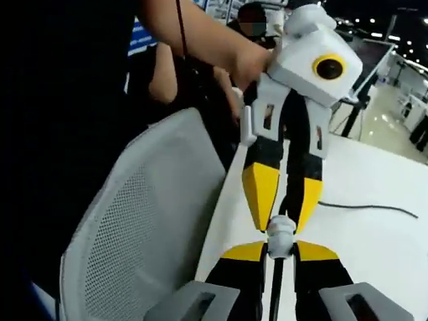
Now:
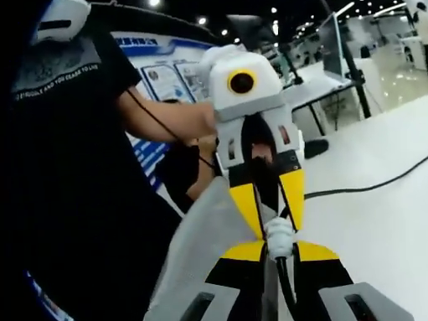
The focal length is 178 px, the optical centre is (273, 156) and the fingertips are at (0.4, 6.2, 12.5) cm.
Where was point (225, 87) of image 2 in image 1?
[312, 59]
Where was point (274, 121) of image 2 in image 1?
[314, 118]
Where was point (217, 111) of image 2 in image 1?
[276, 66]
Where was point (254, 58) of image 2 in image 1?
[354, 57]
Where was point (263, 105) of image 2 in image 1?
[317, 96]
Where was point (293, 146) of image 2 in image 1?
[322, 154]
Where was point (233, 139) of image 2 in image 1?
[272, 105]
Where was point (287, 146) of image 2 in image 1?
[318, 151]
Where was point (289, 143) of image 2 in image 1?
[320, 150]
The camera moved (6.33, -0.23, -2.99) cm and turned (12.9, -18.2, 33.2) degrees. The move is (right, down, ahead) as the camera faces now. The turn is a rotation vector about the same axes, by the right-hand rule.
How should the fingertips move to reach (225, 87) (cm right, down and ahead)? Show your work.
Match in image 1: (312, 59)
Lens distortion: large, but it has little effect on this depth
Corrected for the turn = (312, 59) rotated by (-12.9, 18.2, -33.2) degrees = (317, 79)
Shift in x = 317 - 225 = 92 px
Pixels from centre = 317 - 273 = 44 px
Depth = (focal length * move right - pixels from centre * move ahead) / shift = (178 * 6.33 - 44 * (-2.99)) / 92 = (1126.74 - (-131.56)) / 92 = 1258.3 / 92 = 13.7 cm
Right of the camera: about -4.0 cm
Down from the camera: about -5.8 cm
Offset = (right, down, depth) - fingertips = (-4.0, -5.8, 13.7) - (0.4, 6.2, 12.5) = (-4.4, -12.0, 1.2) cm
Between the fingers? no
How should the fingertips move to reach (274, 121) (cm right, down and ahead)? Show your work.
Match in image 1: (314, 118)
Lens distortion: small
Corrected for the turn = (314, 118) rotated by (-12.9, 18.2, -33.2) degrees = (355, 121)
Shift in x = 355 - 274 = 81 px
Pixels from centre = 355 - 273 = 82 px
Depth = (focal length * move right - pixels from centre * move ahead) / shift = (178 * 6.33 - 82 * (-2.99)) / 81 = (1126.74 - (-245.18)) / 81 = 1371.92 / 81 = 16.9 cm
Right of the camera = (x - centre x) * depth / focal length = (274 - 273) * 16.9 / 178 = 0.1 cm
Down from the camera = (y - centre y) * depth / focal length = (121 - 156) * 16.9 / 178 = -3.3 cm
Offset = (right, down, depth) - fingertips = (0.1, -3.3, 16.9) - (0.4, 6.2, 12.5) = (-0.3, -9.5, 4.4) cm
Between the fingers? no
